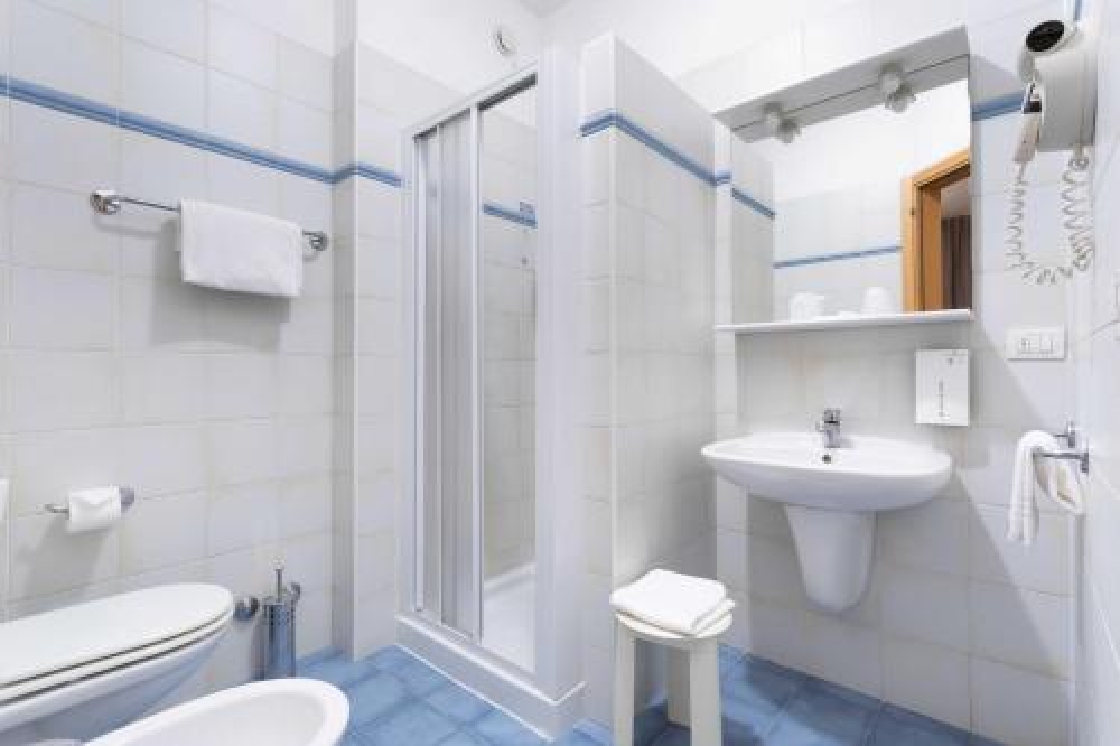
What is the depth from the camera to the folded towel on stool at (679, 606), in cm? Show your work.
Edge pixels: (614, 590), (725, 614)
True span parallel to the image plane ≈ 28.0 cm
Span in the image = √((725 - 614)² + (614 - 590)²) = 114 px
Focal length ≈ 540 px
Distance = focal length × true span / span in the image = 540 × 28.0 / 114 = 132.6 cm
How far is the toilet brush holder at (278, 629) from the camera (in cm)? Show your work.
Edge pixels: (282, 566), (275, 677)
True span parallel to the image plane ≈ 34.8 cm
Span in the image = √((282 - 275)² + (677 - 566)²) = 111 px
Distance = focal length × true span / span in the image = 540 × 34.8 / 111 = 169.3 cm
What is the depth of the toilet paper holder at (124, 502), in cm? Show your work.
Edge pixels: (44, 505), (135, 500)
True span parallel to the image plane ≈ 24.0 cm
Span in the image = √((135 - 44)² + (505 - 500)²) = 91 px
Distance = focal length × true span / span in the image = 540 × 24.0 / 91 = 142.4 cm
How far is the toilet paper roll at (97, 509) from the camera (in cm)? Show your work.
Edge pixels: (67, 509), (122, 509)
True span parallel to the image plane ≈ 13.8 cm
Span in the image = 122 - 67 = 55 px
Distance = focal length × true span / span in the image = 540 × 13.8 / 55 = 135.5 cm
